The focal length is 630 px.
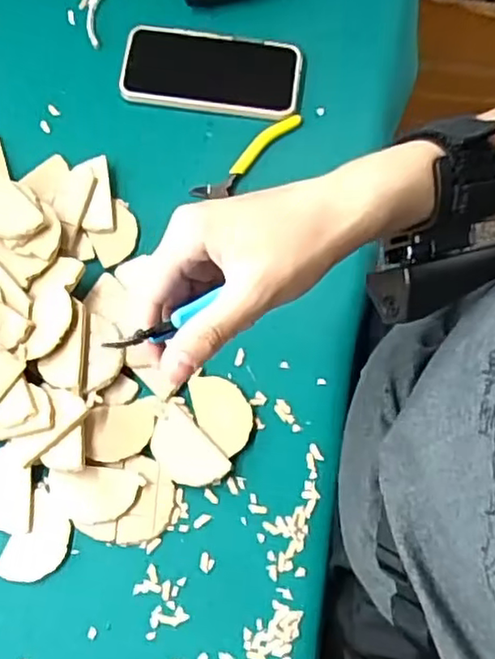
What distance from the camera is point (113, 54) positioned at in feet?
2.010

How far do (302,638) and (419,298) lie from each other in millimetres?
274

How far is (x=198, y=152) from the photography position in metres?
0.593

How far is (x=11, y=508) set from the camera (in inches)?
17.92

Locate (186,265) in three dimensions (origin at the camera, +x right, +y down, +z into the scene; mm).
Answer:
(-31, -29, 296)

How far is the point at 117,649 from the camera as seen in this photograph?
17.39 inches

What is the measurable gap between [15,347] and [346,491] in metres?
0.268

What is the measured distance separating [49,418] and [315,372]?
0.217m

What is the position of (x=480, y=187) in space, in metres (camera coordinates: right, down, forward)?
(0.103, -0.063, 0.314)

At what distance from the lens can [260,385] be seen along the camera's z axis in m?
0.520

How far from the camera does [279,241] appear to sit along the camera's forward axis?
290 mm

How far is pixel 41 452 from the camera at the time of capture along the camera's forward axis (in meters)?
0.455

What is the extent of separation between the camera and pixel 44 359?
47.8 centimetres

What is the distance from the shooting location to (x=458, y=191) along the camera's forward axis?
1.022 ft

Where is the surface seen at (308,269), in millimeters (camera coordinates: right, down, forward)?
(24, -26, 291)
